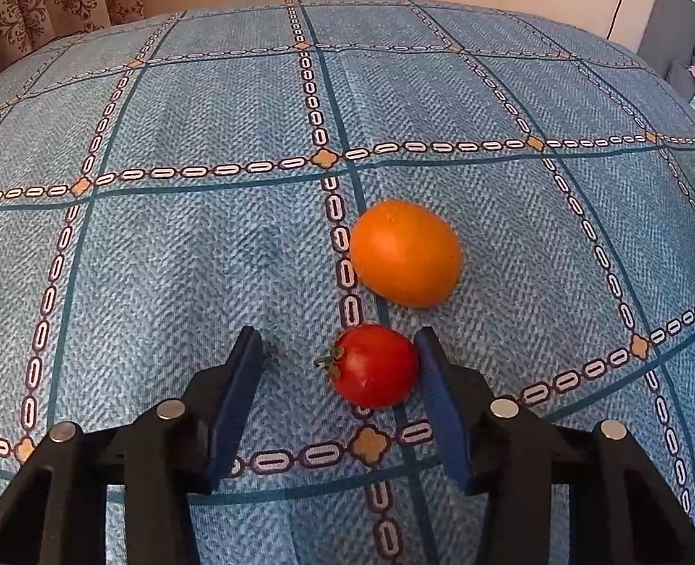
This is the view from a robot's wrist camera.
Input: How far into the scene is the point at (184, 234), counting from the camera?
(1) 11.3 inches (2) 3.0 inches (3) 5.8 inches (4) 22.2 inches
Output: 3
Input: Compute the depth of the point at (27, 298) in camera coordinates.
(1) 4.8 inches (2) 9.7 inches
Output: 1
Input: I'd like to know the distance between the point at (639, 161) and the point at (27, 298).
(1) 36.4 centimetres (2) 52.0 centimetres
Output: 1
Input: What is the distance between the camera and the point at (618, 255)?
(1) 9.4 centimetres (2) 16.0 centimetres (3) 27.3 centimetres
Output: 2
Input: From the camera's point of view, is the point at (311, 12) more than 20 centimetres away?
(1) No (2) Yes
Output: 2
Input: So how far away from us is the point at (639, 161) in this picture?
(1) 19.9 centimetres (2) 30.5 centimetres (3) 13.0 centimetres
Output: 1
